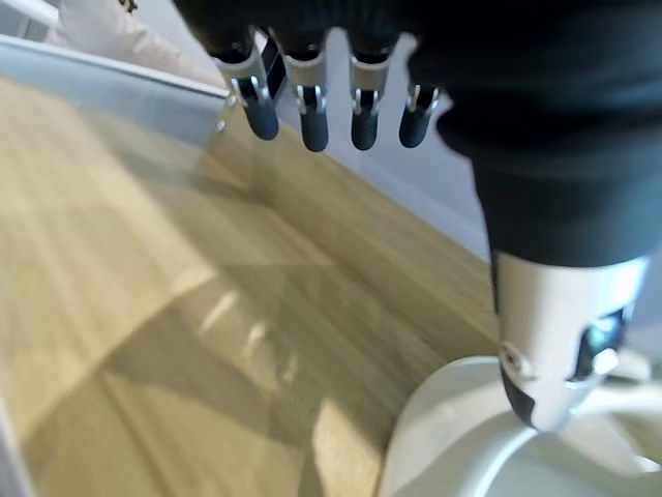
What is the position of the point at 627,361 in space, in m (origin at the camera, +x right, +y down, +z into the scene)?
(0.104, 0.035, 0.116)

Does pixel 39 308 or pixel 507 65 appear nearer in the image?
pixel 507 65

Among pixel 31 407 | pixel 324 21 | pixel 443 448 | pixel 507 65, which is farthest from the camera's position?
pixel 443 448

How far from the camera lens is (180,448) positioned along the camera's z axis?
4.86 inches

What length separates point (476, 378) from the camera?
0.16m

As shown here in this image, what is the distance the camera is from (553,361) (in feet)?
0.26

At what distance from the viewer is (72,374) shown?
126mm

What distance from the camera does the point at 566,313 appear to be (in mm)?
70

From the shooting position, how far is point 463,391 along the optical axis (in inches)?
6.13

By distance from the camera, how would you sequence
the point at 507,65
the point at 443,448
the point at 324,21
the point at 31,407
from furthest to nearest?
the point at 443,448, the point at 31,407, the point at 324,21, the point at 507,65

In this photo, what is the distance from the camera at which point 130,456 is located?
114 mm

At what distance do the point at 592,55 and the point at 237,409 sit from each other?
0.527 feet

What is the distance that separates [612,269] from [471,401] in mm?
109

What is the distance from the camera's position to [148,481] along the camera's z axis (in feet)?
0.36

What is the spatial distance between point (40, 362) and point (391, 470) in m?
0.15

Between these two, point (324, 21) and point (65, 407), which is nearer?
point (324, 21)

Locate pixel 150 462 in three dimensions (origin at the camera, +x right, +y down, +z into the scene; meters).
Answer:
(-0.067, 0.070, 0.115)

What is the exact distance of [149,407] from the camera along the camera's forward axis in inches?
5.11

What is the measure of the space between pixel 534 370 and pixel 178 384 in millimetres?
137

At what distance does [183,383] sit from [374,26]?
149mm

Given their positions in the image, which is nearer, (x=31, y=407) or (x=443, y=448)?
(x=31, y=407)

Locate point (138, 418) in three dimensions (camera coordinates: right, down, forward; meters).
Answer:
(-0.077, 0.059, 0.124)
